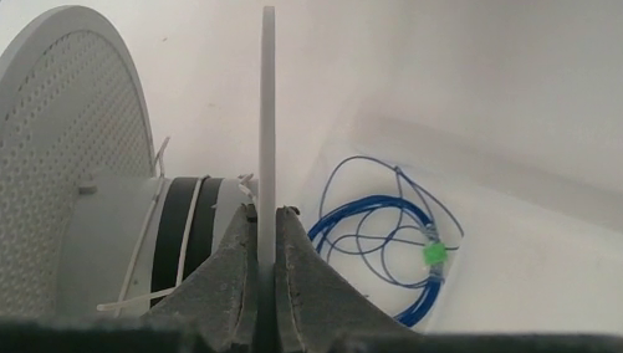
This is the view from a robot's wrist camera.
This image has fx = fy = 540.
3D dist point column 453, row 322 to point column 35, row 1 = 29.0 inches
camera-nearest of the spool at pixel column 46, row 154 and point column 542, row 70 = the spool at pixel column 46, row 154
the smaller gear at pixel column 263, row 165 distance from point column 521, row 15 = not in frame
